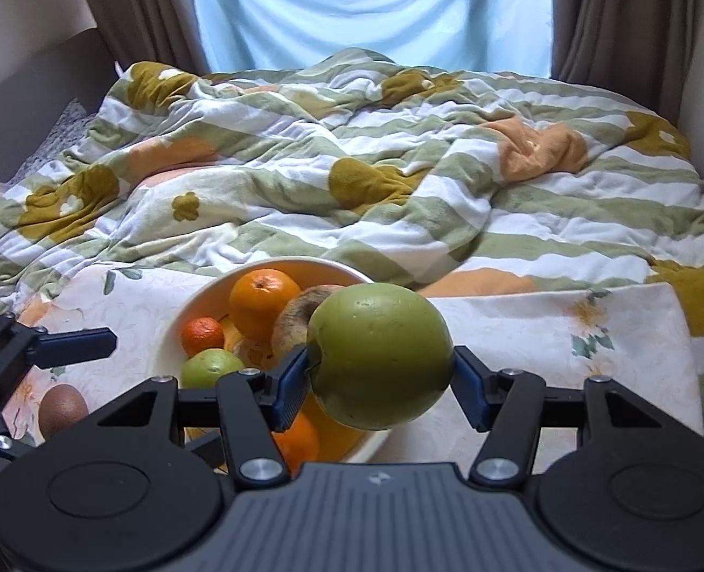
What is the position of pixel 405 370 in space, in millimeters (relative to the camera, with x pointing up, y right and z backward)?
(-25, 15, -114)

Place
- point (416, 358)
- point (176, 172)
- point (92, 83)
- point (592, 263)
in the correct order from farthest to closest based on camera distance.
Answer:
point (92, 83) → point (176, 172) → point (592, 263) → point (416, 358)

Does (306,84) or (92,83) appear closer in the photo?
(306,84)

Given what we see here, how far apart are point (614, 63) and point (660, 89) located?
18.0cm

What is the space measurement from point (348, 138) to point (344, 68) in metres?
0.345

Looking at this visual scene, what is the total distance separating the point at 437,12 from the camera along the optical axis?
1.096m

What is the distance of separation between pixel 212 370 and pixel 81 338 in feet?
0.293

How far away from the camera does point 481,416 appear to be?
0.094 m

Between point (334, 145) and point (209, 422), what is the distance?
0.734 metres

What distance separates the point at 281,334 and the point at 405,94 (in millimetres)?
890

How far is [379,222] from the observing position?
1.937ft

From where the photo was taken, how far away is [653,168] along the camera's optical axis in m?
0.625

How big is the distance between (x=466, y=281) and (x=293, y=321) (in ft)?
1.070

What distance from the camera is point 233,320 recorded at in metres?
0.301

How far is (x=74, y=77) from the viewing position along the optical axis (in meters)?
1.112

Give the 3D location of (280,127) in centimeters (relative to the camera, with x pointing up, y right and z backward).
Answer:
(35.7, -16.7, -85.7)

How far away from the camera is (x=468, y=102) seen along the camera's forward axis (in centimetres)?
86.4

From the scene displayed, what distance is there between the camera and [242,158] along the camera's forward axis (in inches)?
33.33

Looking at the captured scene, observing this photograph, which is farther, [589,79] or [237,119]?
[589,79]

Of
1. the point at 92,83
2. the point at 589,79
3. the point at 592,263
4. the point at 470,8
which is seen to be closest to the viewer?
the point at 592,263

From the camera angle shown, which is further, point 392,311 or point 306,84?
point 306,84

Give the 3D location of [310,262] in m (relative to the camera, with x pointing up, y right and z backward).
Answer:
(0.019, -0.033, -0.323)

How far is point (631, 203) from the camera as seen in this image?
0.583 meters
